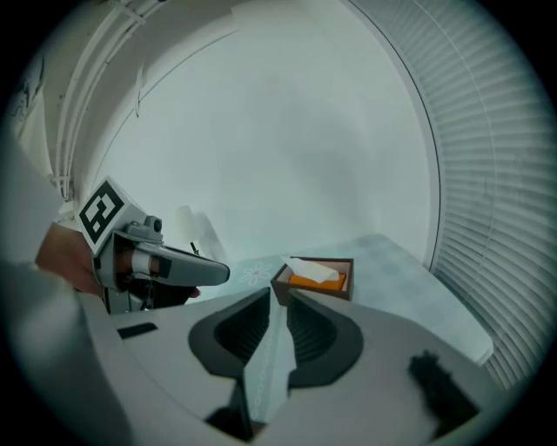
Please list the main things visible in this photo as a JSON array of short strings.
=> ["black gripper fingers", "brown open box", "orange item", "white tissue-like item", "hand-held device with a black-and-white marker", "hand", "table with a pale cloth", "slatted blinds", "white wall"]
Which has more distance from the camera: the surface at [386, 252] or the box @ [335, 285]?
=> My answer is the surface at [386, 252].
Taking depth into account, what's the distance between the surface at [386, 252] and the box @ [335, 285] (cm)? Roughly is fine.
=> My estimate is 33 cm.
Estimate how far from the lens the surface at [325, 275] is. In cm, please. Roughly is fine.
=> 30 cm or so.
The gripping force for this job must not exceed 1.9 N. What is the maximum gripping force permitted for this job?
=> 1.9 N
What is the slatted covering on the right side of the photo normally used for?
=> Blocking light and providing privacy
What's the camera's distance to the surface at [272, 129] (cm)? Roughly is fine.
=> Roughly 51 cm from the viewpoint.
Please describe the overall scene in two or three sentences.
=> A wide-angle view looks past a pair of dark gripper fingers towards a pale covered table, on which a brown open box holds an orange item and something white. At the left, a hand holds a device bearing a black-and-white square marker. A plain white wall stands behind the table, and slatted blinds run along the right side.
